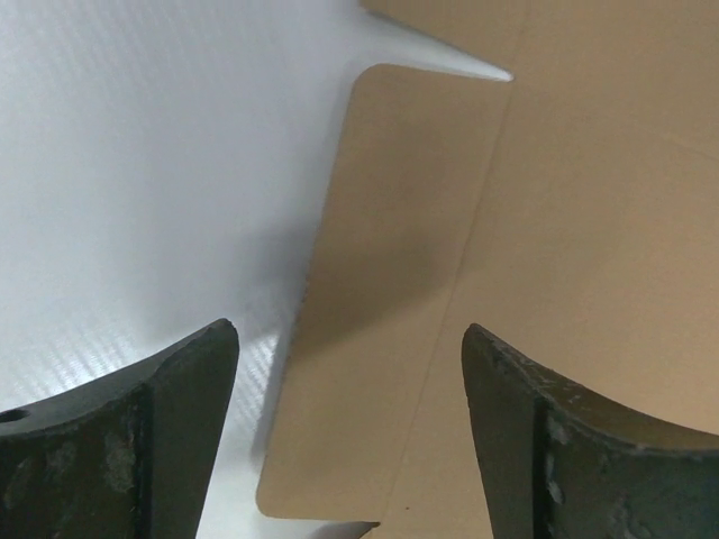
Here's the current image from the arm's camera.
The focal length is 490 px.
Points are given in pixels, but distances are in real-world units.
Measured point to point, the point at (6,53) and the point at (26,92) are 10 mm apart.
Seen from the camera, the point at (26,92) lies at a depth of 126 mm.
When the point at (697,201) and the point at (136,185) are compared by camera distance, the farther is the point at (697,201).
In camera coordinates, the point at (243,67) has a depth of 138 mm.
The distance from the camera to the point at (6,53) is 122 mm.
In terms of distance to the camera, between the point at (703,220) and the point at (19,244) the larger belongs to the point at (703,220).
